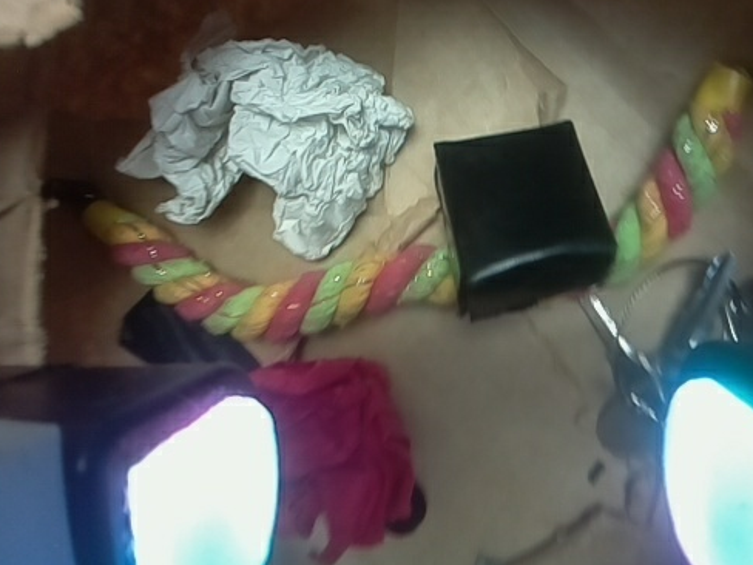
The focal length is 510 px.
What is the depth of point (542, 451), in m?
0.16
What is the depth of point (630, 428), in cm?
15.4
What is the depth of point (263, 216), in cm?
16.5
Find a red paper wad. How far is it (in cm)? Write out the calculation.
Position in the image: (338, 448)
Edges: (317, 360), (367, 545)
Apparent size = sqrt((367 - 317)^2 + (545 - 360)^2) = 192 px
True size: about 5.0 cm
Distance from the camera = focal length * true size / apparent size = 510 * 5.0 / 192 = 13.3 cm
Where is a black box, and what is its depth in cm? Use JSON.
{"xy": [520, 216], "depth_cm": 13.1}
